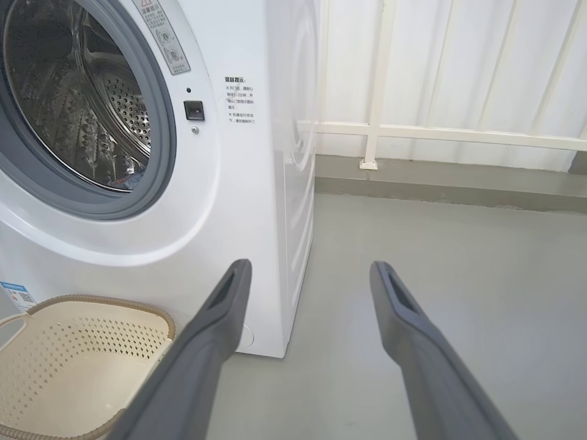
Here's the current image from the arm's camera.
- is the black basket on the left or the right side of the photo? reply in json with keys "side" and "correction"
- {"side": "left", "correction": "the basket is beige, not black"}
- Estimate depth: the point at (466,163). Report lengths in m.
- approx. 1.14m
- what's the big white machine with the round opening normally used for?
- it's a washing machine, used for washing clothes.
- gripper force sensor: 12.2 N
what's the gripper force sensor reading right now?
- the gripper force sensor reads 12.2 N.
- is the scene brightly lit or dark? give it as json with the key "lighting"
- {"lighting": "bright"}
